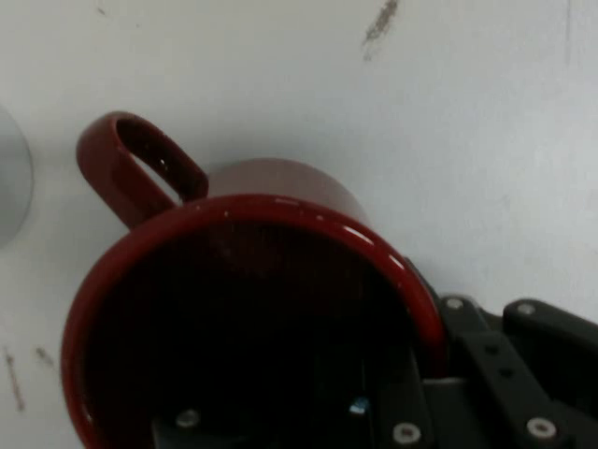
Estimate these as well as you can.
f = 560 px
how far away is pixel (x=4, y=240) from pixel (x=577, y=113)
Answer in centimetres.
It comes to 24.0 cm.
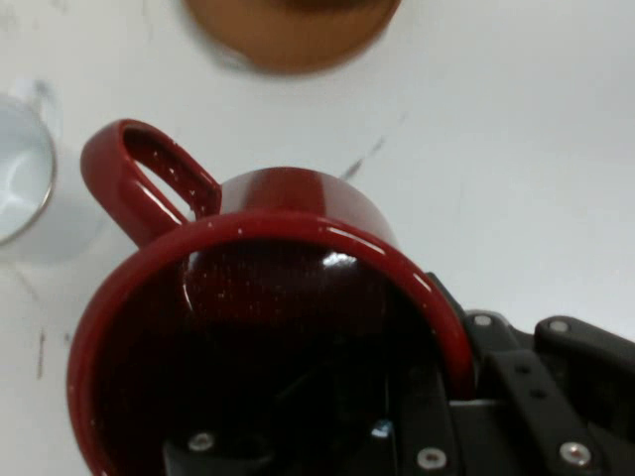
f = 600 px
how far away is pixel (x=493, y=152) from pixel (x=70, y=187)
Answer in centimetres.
It comes to 26.5 cm.
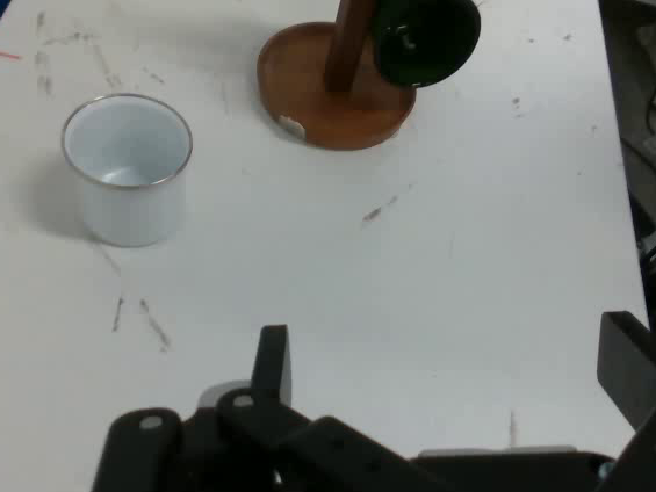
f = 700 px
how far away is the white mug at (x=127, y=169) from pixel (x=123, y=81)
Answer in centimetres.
It comes to 12.0 cm.
